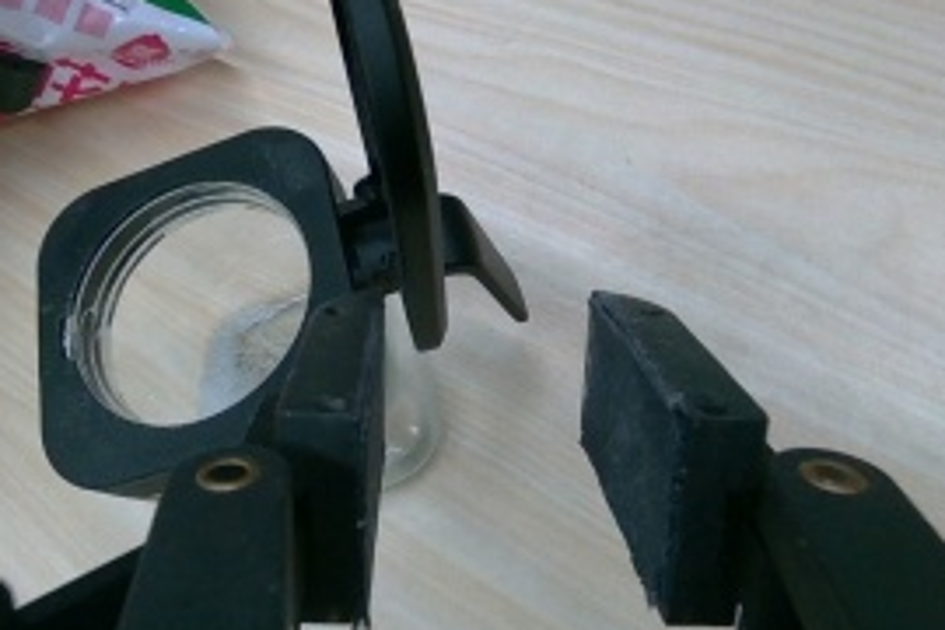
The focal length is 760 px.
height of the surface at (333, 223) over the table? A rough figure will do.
approximately 84 mm
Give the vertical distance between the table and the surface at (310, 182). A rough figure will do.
approximately 83 mm
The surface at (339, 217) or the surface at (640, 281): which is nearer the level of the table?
the surface at (640, 281)
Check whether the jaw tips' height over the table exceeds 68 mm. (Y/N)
Y
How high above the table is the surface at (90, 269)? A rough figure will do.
approximately 82 mm
